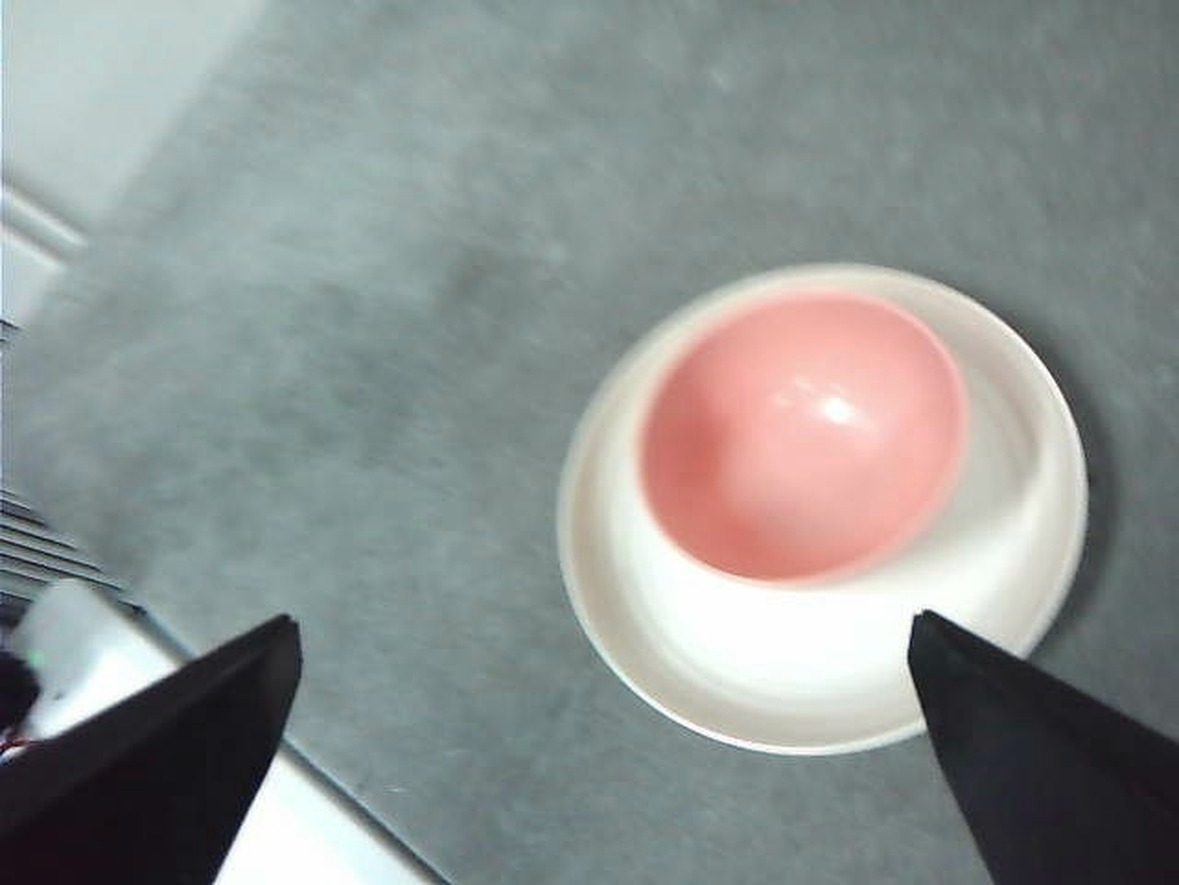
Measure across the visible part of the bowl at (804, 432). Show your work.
True span: about 12.2 cm
Edges: (640, 436), (966, 436)
Span in the image = 966 - 640 = 326 px
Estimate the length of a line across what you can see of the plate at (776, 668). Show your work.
True span: about 20.3 cm
Edges: (606, 662), (1033, 350)
Span in the image = sqrt((1033 - 606)^2 + (662 - 350)^2) = 529 px
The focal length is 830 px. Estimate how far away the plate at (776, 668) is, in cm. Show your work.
Distance from the camera = focal length * true span / span in the image = 830 * 20.3 / 529 = 31.9 cm
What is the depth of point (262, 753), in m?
0.111
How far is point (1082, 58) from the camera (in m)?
0.378
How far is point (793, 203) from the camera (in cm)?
41.5
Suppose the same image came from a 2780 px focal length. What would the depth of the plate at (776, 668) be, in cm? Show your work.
Distance from the camera = focal length * true span / span in the image = 2780 * 20.3 / 529 = 106.7 cm
